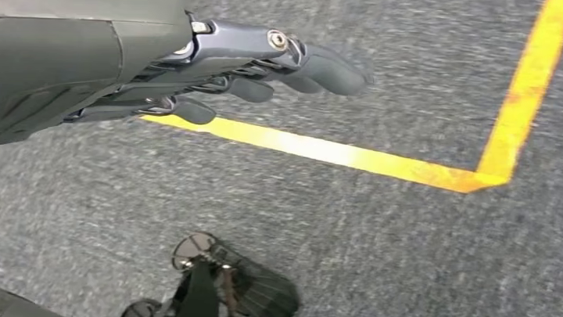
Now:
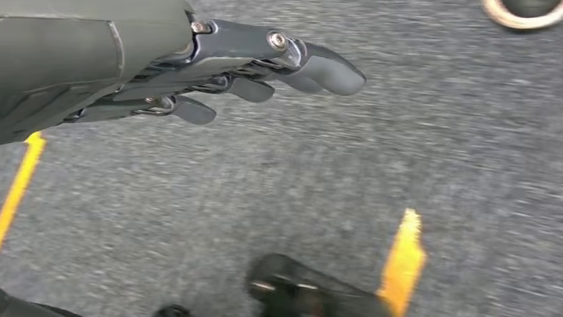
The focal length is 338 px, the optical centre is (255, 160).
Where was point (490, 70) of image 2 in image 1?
[413, 54]
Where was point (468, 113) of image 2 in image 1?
[393, 92]
